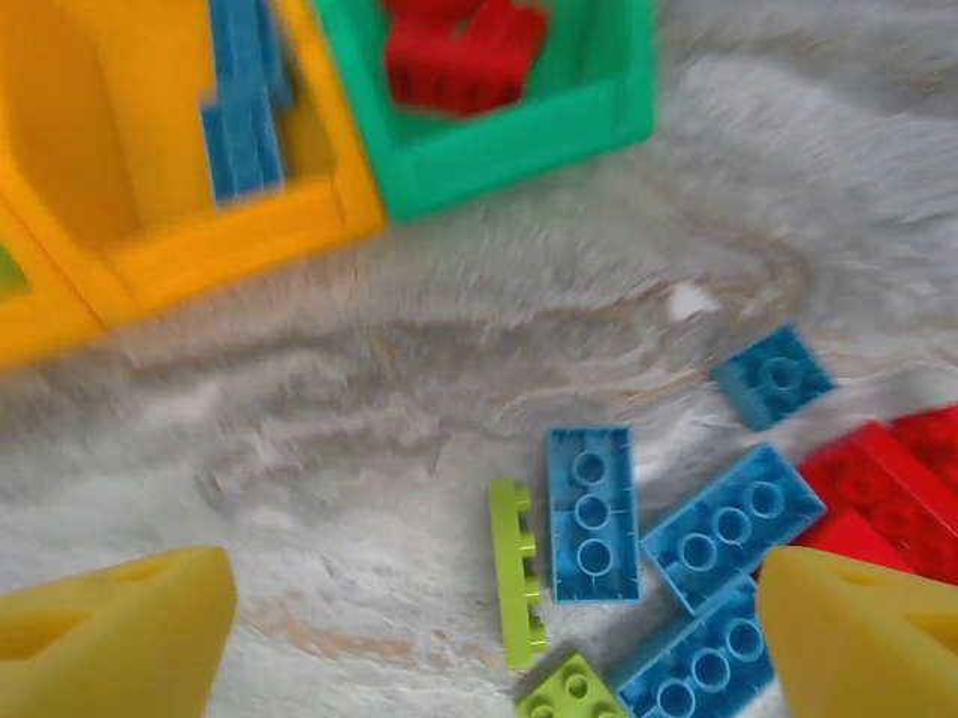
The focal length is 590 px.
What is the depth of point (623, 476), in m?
0.222
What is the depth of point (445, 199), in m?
0.242
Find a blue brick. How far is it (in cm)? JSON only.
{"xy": [587, 512], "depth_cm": 22.1}
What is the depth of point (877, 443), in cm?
21.1
